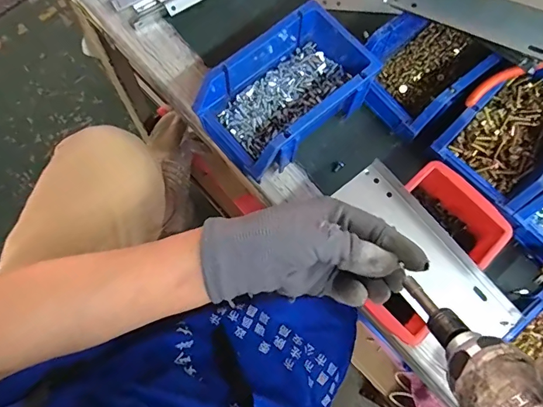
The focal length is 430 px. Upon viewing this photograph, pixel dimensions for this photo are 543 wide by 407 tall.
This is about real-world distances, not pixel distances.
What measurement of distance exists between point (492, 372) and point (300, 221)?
147 millimetres

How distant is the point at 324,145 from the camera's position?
1.493 feet

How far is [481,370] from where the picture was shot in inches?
7.69

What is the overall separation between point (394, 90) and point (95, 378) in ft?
1.42

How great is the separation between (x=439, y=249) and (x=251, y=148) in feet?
0.66

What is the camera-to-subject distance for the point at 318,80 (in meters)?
0.45

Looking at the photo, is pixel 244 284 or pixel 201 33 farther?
pixel 201 33

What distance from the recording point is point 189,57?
47.6 centimetres

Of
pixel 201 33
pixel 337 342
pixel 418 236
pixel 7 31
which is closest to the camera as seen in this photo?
pixel 418 236

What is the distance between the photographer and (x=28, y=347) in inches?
12.30

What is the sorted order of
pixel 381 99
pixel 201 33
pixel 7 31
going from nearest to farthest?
1. pixel 381 99
2. pixel 201 33
3. pixel 7 31

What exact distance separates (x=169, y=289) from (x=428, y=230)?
0.748ft

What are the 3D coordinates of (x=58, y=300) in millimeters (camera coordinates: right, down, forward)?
(-150, 69, 306)

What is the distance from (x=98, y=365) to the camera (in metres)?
0.45

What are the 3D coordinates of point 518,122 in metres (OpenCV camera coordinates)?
(0.258, -0.084, 0.436)

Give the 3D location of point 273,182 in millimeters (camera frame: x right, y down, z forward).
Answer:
(3, -22, 436)

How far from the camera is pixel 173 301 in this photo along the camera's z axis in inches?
12.58

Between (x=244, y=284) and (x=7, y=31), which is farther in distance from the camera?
(x=7, y=31)

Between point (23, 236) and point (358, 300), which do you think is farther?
point (23, 236)

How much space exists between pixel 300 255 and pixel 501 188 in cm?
23.8

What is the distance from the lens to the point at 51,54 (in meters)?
1.29

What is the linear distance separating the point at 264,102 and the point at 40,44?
1.13 metres

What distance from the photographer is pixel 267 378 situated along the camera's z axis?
51.7cm
